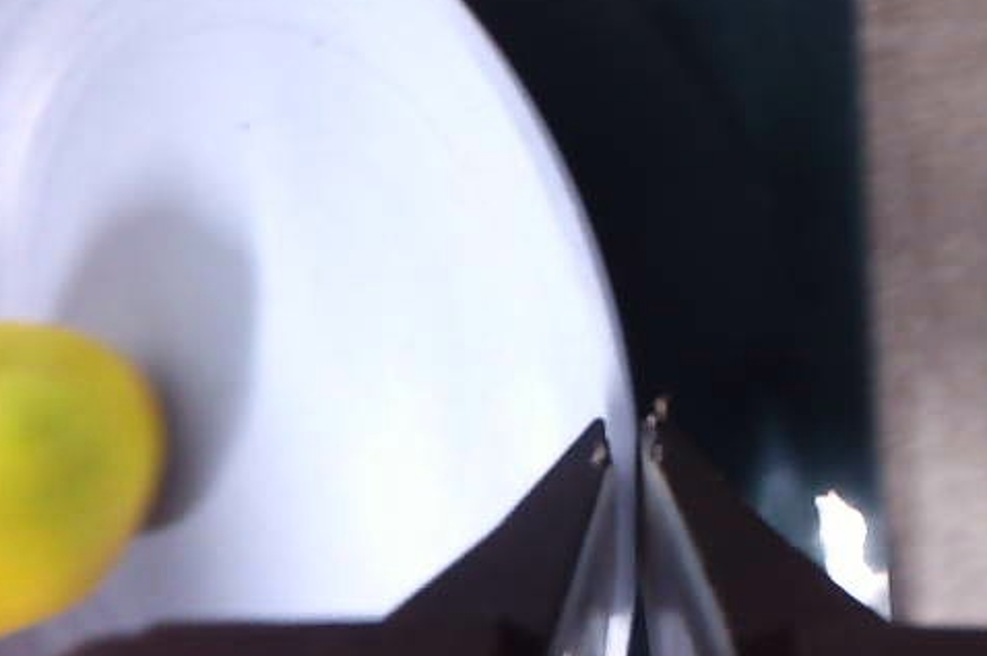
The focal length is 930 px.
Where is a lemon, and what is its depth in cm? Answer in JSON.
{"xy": [36, 475], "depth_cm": 15.6}
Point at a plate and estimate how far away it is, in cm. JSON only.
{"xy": [327, 184], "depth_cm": 17.0}
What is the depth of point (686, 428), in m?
0.153
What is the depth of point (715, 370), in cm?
14.9
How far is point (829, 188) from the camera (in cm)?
13.7
